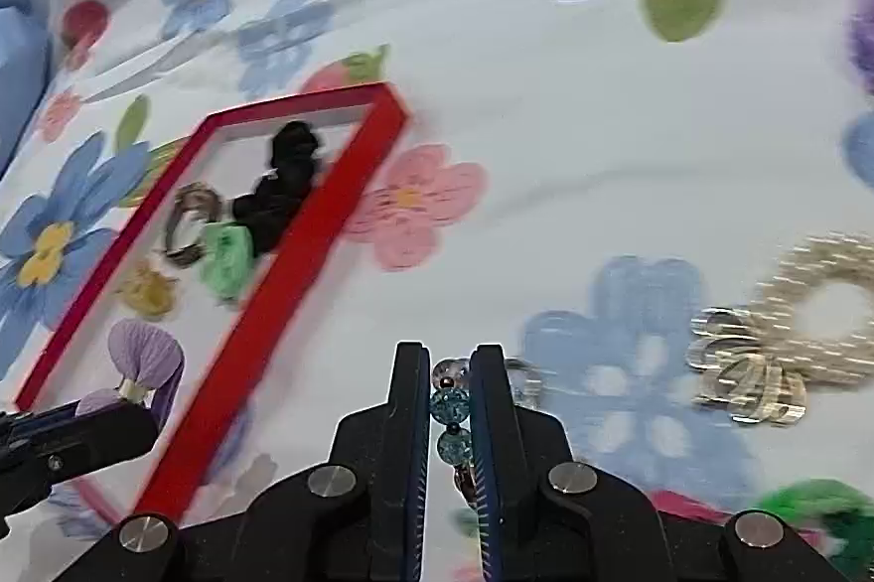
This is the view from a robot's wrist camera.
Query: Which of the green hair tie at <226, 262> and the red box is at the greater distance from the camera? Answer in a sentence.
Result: From the camera's viewpoint, the farther of the green hair tie at <226, 262> and the red box is the green hair tie.
